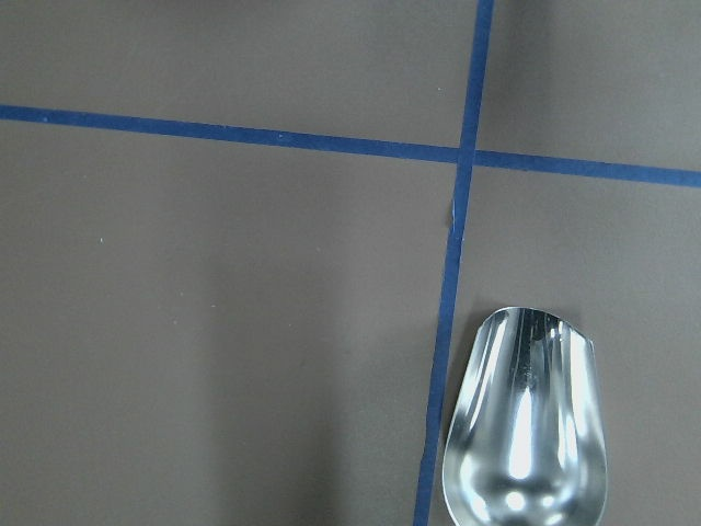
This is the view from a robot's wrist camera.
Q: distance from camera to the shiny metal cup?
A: 32.0 centimeters
